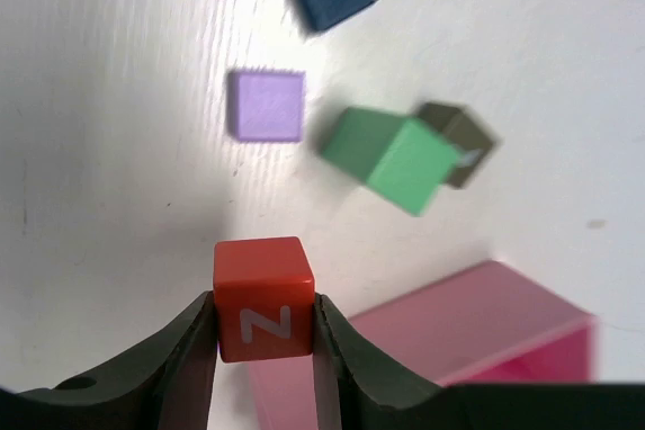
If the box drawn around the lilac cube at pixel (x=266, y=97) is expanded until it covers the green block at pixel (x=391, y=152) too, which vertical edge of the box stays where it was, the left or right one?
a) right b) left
b
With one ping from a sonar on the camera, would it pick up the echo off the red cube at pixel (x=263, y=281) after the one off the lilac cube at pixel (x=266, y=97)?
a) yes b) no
b
